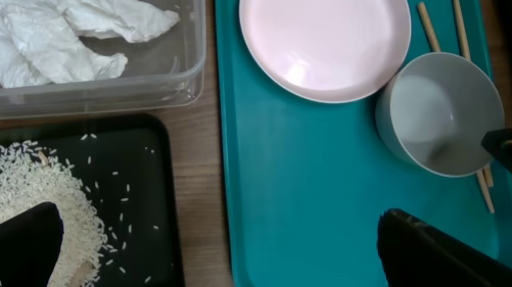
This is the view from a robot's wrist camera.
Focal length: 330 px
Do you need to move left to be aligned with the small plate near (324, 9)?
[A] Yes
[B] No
B
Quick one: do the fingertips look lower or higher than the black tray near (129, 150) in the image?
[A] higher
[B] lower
B
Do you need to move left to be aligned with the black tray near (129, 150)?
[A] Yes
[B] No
A
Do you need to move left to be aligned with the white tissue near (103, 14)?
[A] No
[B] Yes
B
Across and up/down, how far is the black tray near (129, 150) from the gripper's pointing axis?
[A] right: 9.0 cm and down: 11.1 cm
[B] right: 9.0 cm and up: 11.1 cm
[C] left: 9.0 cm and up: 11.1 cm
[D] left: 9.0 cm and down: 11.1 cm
D
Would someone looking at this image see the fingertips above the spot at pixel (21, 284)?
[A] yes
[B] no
A
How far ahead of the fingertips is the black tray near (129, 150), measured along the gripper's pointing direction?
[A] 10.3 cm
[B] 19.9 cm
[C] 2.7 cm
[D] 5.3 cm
B
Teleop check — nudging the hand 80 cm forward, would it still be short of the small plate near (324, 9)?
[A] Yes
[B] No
B
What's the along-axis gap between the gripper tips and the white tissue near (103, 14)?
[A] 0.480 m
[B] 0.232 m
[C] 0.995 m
B
